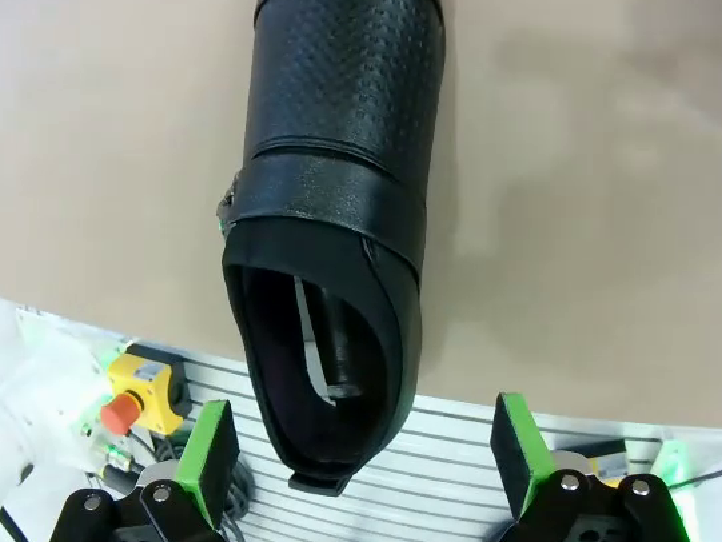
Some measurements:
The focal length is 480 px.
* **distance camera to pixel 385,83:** 15.8 cm
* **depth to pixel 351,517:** 54.3 cm
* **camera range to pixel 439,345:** 25.9 cm
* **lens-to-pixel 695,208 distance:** 19.1 cm
